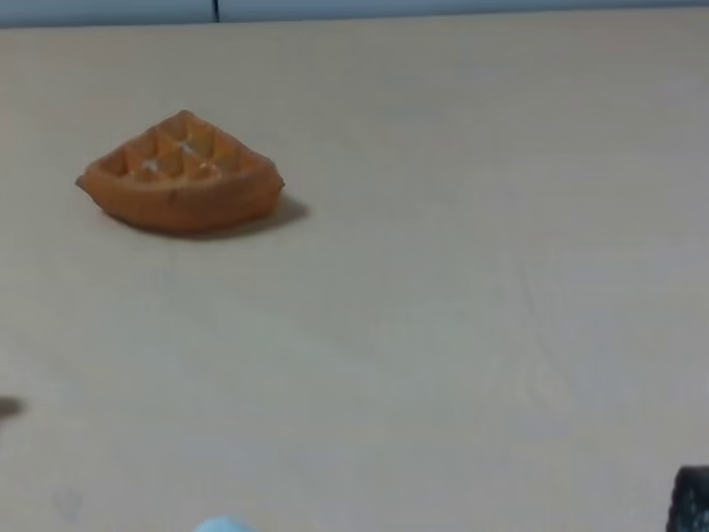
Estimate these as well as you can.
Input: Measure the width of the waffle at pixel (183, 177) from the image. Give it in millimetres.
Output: 82 mm
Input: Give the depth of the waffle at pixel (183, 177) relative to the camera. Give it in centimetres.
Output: 50.3 cm
